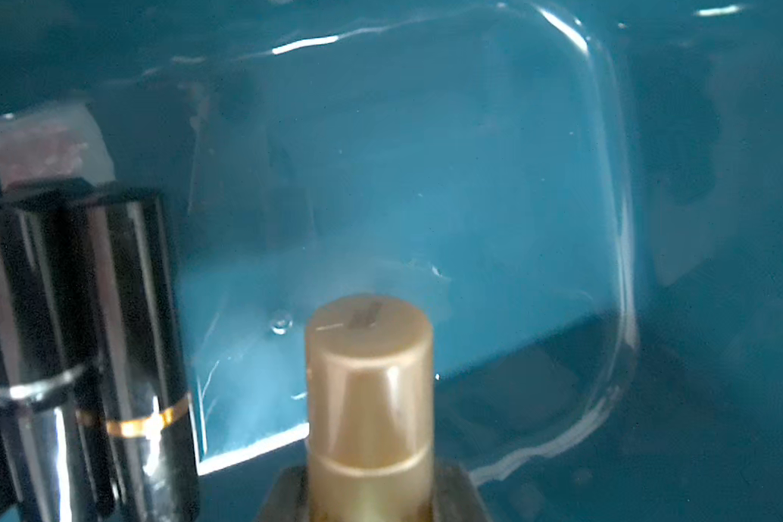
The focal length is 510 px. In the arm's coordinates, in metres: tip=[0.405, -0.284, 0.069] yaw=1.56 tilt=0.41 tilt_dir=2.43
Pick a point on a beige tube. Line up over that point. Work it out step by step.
Beige tube: pixel (368, 336)
Going straight down, the gripper lands at: (372, 491)
Error right in the picture ~ -0.005 m
Error up in the picture ~ 0.036 m
Picture right, in the arm's axes = (cos(yaw), sin(yaw)) = (cos(1.56), sin(1.56)) = (0.011, 1.000)
Picture up, in the arm's axes = (-sin(yaw), cos(yaw)) = (-1.000, 0.011)
Move = error right * picture right + error up * picture up = -0.005 * (0.011, 1.000) + 0.036 * (-1.000, 0.011) = (-0.036, -0.005) m
Goal = tip + move = (0.405, -0.284) + (-0.036, -0.005) = (0.369, -0.289) m
Distance to move = sqrt((-0.036)**2 + (-0.005)**2) = 0.036 m
Already lined up (within 0.02 m)? 0.036 >= 0.02, so no
